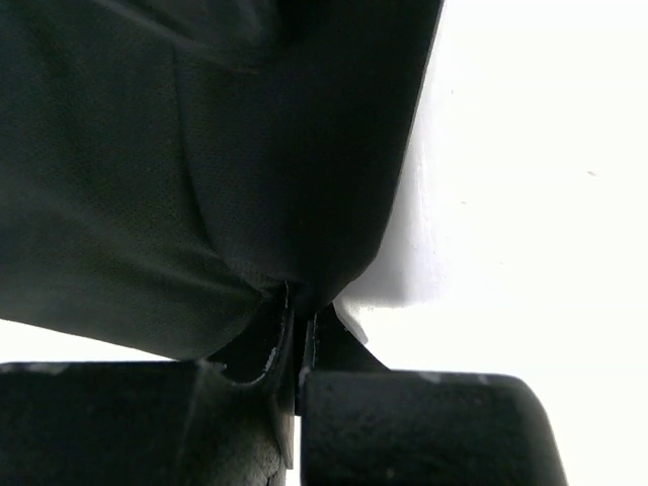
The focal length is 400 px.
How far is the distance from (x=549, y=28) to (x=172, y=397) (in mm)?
127

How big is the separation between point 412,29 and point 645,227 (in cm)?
9.0

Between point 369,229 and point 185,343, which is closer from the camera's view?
point 369,229

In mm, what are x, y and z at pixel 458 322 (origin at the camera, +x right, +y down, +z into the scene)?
(50, 28, 144)

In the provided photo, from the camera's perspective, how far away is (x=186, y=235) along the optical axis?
0.498 feet

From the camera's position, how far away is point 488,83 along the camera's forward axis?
115 mm

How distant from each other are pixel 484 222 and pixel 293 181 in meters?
0.064

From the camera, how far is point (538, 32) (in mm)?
108

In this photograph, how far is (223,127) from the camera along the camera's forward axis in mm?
131

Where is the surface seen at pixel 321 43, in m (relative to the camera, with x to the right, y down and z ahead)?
(0.000, -0.059, 0.114)

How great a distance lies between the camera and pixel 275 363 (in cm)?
7.7

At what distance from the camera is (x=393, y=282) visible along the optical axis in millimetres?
145

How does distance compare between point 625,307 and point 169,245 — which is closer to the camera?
point 625,307

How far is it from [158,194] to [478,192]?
113 mm

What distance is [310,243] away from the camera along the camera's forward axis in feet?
0.453

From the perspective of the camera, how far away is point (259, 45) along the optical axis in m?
0.119

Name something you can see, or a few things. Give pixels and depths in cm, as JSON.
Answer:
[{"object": "t-shirt", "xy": [203, 152], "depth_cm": 13.5}]

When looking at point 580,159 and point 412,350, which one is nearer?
point 580,159
